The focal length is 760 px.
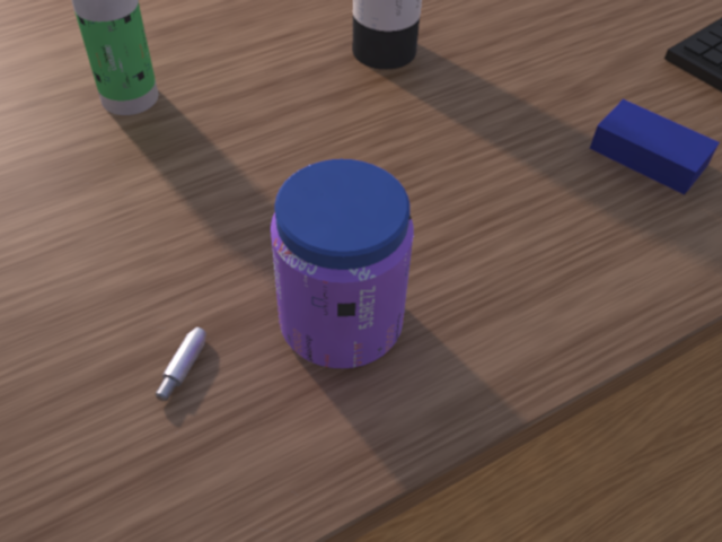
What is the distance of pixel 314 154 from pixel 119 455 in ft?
0.937

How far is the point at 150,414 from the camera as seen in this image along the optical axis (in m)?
0.465

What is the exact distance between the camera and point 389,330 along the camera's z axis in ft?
1.557

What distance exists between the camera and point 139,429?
18.05 inches

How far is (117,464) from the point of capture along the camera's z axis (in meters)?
0.444

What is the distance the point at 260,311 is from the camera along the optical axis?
0.517 metres

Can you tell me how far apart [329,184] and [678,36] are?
1.551 feet

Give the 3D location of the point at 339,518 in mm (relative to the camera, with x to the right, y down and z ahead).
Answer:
(-12, 138, 428)

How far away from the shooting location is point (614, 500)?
1250 millimetres

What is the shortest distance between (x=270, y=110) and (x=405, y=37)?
0.447ft

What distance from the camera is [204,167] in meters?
0.605

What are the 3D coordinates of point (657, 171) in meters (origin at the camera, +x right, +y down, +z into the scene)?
(0.231, -0.078, 0.602)

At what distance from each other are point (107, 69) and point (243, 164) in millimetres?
133

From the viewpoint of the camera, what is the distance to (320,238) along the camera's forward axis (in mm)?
410

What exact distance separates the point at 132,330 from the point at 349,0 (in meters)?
0.427

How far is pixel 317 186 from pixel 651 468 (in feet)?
3.487

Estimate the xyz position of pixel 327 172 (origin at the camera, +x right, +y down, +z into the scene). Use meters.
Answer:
(-0.019, -0.057, 0.443)

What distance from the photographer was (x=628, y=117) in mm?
620
